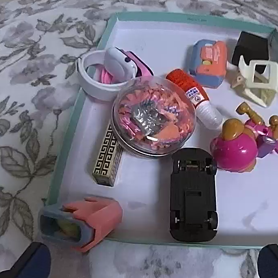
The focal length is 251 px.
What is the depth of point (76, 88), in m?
0.27
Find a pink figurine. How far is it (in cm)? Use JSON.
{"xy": [240, 145], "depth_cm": 18.0}
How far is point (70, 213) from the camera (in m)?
0.14
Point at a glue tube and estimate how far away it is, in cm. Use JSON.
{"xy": [194, 97], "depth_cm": 22.6}
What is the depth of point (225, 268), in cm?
17.9
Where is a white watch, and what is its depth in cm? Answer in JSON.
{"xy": [112, 69], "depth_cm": 23.2}
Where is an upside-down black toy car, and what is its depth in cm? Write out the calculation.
Location: (192, 196)
Edge pixels: (170, 195), (215, 195)
Span in pixels = 215 - 170 = 45 px
Physical span ≈ 3.3 cm
Depth = focal length · physical span / span in pixels = 251 · 3.3 / 45 = 18.4 cm
